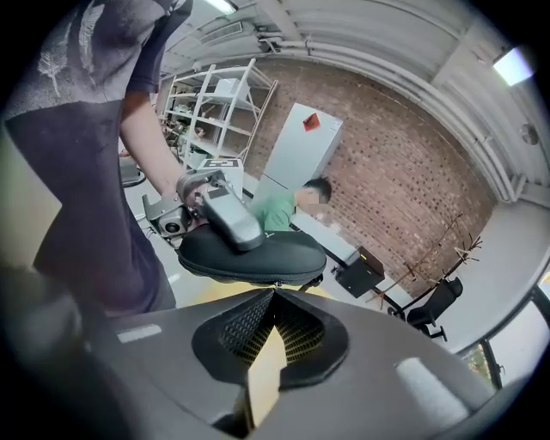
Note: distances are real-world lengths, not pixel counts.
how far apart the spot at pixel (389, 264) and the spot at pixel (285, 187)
About 1.88 m apart.
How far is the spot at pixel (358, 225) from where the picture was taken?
1.63 m from the camera.
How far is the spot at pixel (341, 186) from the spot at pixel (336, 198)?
It comes to 0.19 m.
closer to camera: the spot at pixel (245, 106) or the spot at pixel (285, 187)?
Looks like the spot at pixel (285, 187).
